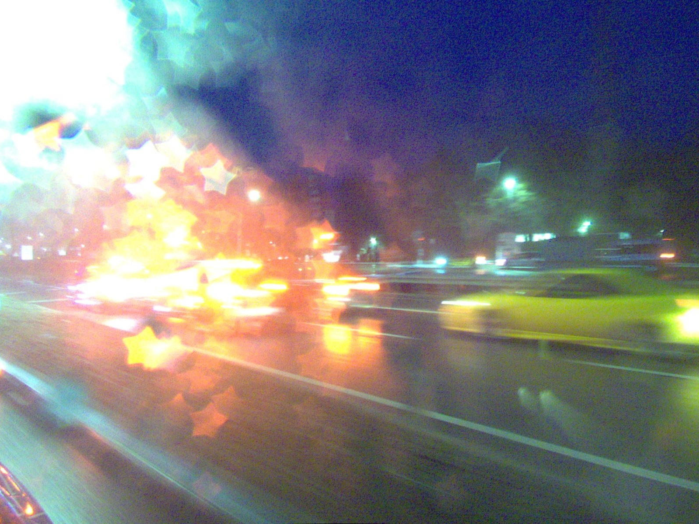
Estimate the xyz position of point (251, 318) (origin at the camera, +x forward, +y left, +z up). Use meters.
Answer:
(9.07, 2.03, -1.14)

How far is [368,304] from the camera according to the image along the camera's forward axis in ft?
38.8

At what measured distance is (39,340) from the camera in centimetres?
787

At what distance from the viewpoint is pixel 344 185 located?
74.5m

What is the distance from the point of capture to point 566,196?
45371mm

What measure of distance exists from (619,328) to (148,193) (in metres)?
24.8

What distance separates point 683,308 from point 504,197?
49810 millimetres

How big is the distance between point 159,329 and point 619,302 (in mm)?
9028

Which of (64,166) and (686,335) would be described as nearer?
(686,335)

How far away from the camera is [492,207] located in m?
54.8

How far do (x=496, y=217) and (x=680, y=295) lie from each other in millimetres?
49235

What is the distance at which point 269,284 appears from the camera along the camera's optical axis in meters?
9.22

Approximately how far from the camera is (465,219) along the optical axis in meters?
53.5

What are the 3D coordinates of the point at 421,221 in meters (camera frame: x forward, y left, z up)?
(55.35, -9.16, 5.05)

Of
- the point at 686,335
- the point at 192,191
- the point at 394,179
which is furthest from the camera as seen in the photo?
the point at 394,179

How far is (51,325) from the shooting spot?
9.66 m

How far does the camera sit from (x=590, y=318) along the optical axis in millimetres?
6720

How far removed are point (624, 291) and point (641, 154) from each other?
4410 cm

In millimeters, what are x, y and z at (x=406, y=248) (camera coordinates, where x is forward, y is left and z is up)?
(60334, -7926, 1802)

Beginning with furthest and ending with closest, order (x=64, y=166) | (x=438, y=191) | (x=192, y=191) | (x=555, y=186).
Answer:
1. (x=438, y=191)
2. (x=555, y=186)
3. (x=192, y=191)
4. (x=64, y=166)

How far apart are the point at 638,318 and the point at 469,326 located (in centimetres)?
273

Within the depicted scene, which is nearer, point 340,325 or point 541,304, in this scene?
point 541,304
